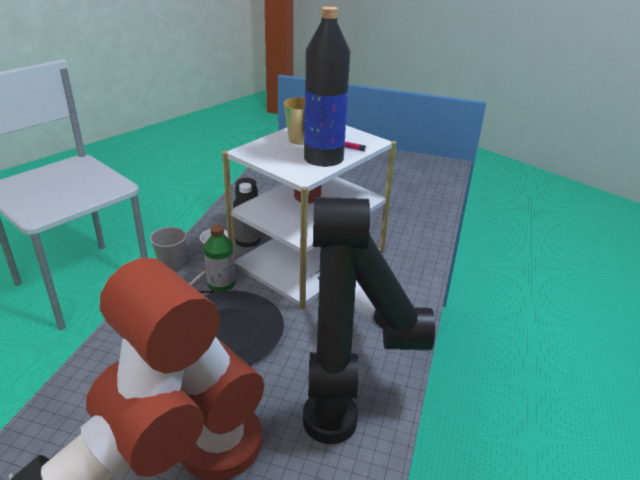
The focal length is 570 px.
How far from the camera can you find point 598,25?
9.580 ft

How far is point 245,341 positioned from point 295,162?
395mm

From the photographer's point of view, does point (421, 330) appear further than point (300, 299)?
No

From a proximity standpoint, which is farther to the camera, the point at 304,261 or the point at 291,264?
the point at 291,264

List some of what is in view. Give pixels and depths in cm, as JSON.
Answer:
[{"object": "bottle", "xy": [326, 92], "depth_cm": 112.7}]

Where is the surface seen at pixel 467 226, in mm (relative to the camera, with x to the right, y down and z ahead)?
(739, -68, 2865)

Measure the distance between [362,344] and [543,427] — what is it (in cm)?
98.0

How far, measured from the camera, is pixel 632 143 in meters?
3.029

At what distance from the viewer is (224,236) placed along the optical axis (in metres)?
1.297

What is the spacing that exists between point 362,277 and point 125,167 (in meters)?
2.701

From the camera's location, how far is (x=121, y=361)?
74.5cm

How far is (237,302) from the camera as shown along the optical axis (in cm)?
130.1

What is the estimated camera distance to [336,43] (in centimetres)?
108.8

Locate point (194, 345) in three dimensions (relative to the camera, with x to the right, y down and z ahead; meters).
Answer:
(-0.165, 0.138, 0.750)

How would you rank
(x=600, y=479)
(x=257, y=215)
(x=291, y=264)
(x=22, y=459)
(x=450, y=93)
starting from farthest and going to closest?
1. (x=450, y=93)
2. (x=600, y=479)
3. (x=291, y=264)
4. (x=257, y=215)
5. (x=22, y=459)

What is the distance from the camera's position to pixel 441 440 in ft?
5.904

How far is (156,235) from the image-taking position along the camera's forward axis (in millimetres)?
1395

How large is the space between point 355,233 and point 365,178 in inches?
40.92
